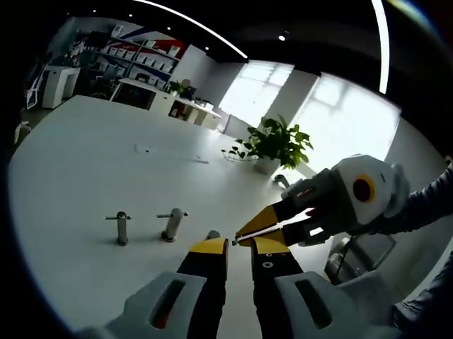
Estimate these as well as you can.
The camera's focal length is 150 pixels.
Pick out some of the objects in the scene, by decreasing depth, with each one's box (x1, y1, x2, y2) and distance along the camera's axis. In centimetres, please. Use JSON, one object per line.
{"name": "small white object", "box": [144, 57, 155, 66], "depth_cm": 310.9}
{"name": "green potted plant", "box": [169, 81, 185, 96], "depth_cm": 266.4}
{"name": "white desk", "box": [110, 78, 222, 130], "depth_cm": 233.1}
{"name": "white cabinet", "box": [149, 91, 174, 116], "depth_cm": 232.6}
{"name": "green potted plant", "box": [222, 116, 313, 174], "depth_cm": 81.4}

